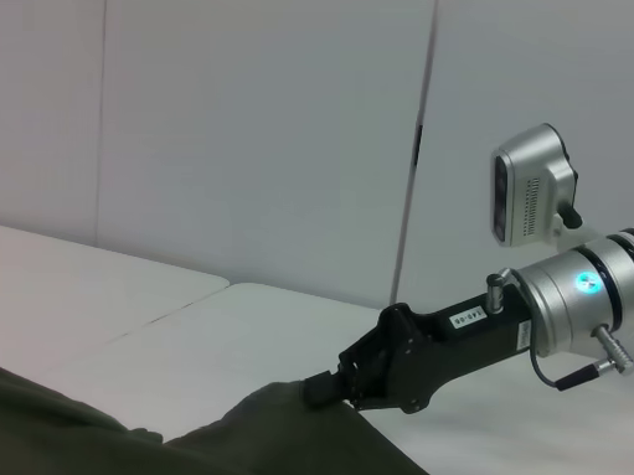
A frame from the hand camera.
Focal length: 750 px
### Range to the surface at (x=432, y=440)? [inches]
approx. 21.0 inches

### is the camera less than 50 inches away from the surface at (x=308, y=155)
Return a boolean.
true

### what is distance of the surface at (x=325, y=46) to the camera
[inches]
approx. 31.6 inches

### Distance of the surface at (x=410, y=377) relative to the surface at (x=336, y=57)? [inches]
approx. 17.3 inches

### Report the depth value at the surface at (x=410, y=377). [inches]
approx. 18.1 inches

